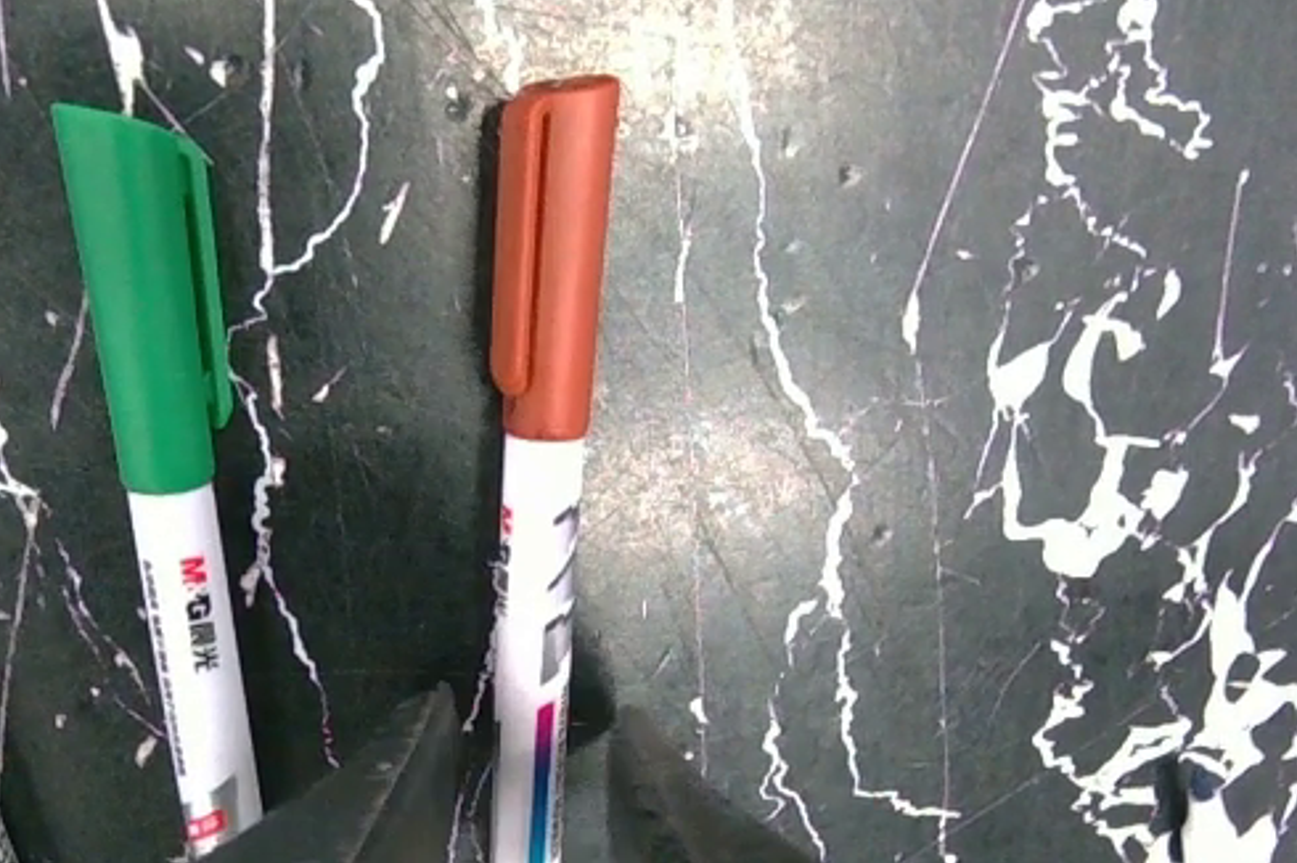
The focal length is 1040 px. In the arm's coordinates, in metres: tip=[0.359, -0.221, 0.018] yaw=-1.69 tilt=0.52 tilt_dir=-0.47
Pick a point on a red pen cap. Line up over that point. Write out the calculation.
Red pen cap: at (559, 125)
Going straight down, the gripper lands at: (525, 716)
Gap right in the image ≈ 0.002 m
Gap up in the image ≈ 0.078 m
Image right, in the arm's axes = (cos(yaw), sin(yaw)) = (cos(-1.69), sin(-1.69)) = (-0.119, -0.993)
Image up, in the arm's axes = (-sin(yaw), cos(yaw)) = (0.993, -0.119)
Move = gap right × image right + gap up × image up = 0.002 × (-0.119, -0.993) + 0.078 × (0.993, -0.119) = (0.077, -0.011) m
Goal = tip + move = (0.359, -0.221) + (0.077, -0.011) = (0.436, -0.232) m
Length of the move = √(0.077² + (-0.011)²) = 0.078 m
Lined up before the move (within 0.02 m)? 0.078 ≥ 0.02, so no
